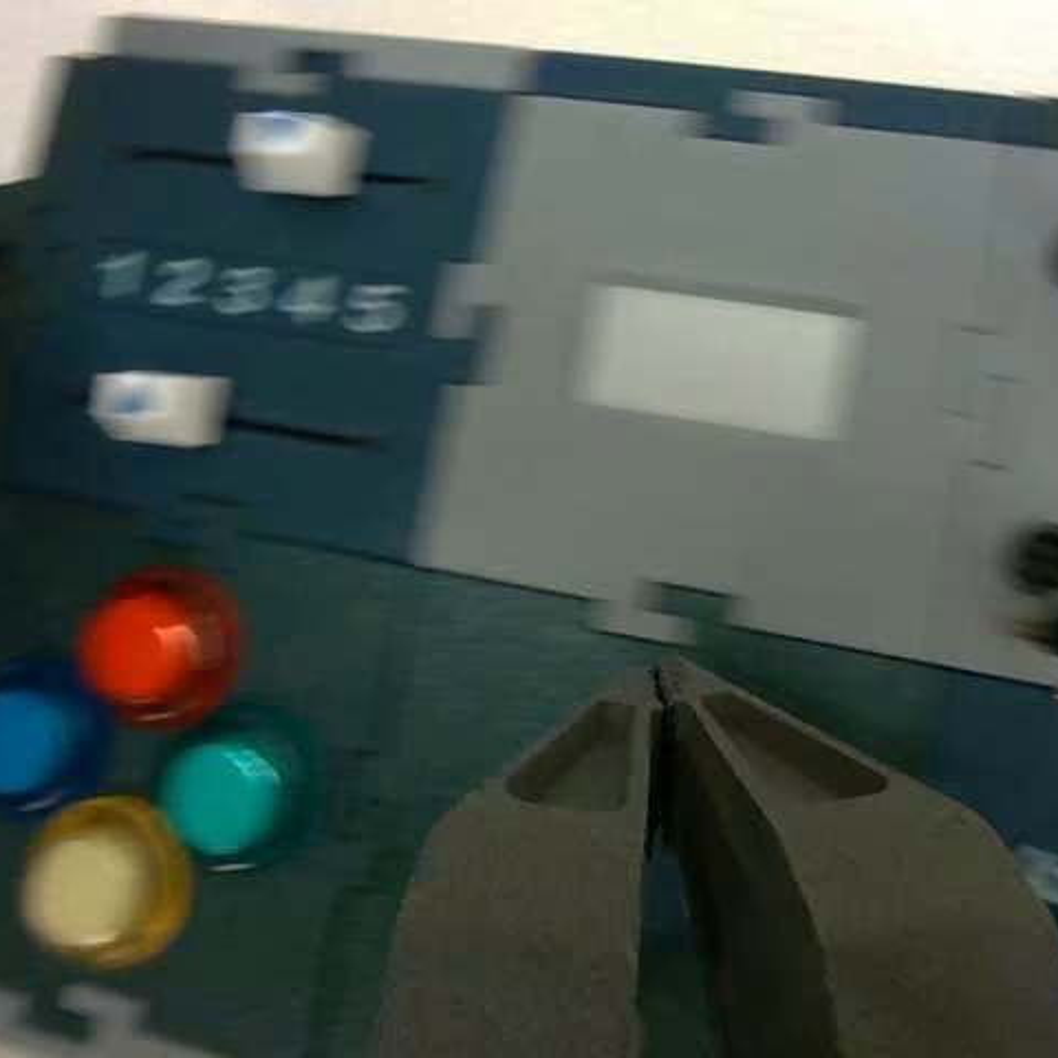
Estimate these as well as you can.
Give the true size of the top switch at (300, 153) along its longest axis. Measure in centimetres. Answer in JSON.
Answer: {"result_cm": 2.5}
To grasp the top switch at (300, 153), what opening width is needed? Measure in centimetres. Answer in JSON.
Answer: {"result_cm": 1.5}
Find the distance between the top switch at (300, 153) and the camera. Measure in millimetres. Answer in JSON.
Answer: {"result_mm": 181}
